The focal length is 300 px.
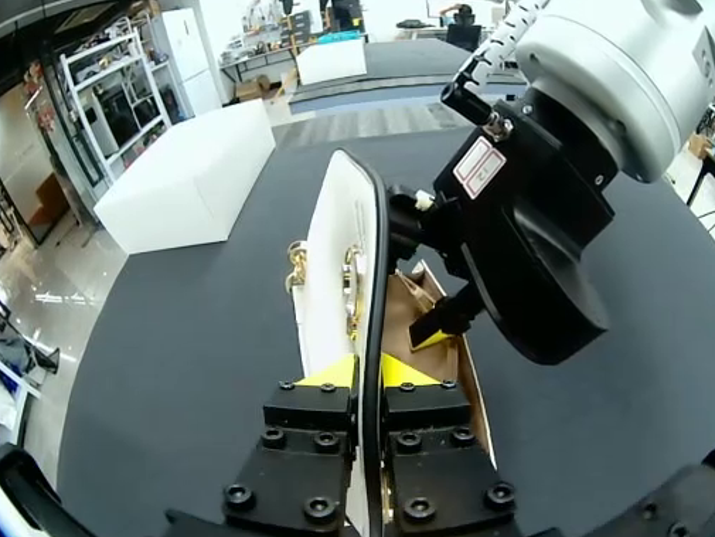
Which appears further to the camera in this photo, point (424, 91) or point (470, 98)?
point (424, 91)

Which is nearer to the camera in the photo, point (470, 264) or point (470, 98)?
point (470, 98)

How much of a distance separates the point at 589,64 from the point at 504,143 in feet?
0.19

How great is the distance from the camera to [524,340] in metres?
0.10

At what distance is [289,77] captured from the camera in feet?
13.70

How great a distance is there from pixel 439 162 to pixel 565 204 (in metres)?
0.50

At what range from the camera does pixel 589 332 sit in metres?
0.09

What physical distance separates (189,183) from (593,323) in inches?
20.68

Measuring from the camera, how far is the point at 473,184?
13.2cm

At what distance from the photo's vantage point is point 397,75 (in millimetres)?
1111

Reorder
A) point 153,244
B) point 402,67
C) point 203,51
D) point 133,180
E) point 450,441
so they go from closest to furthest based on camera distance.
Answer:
1. point 450,441
2. point 133,180
3. point 153,244
4. point 402,67
5. point 203,51

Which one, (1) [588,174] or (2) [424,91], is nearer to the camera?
(1) [588,174]

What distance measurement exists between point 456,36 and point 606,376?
3.86 metres

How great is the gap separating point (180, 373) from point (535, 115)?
0.45 meters

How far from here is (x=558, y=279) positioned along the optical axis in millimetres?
92

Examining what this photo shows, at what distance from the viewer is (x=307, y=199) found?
0.55 metres

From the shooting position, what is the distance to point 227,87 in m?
4.16

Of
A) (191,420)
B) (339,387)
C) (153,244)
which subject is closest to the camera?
(339,387)

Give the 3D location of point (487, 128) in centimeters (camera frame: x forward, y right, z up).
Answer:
(11.5, 5.9, 6.3)

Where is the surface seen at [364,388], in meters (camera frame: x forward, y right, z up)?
(0.098, 0.002, -0.042)

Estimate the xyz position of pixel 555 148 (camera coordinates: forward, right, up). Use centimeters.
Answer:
(9.4, 7.9, 4.7)

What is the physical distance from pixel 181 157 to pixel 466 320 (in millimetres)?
550

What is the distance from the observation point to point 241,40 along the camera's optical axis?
3.85 m
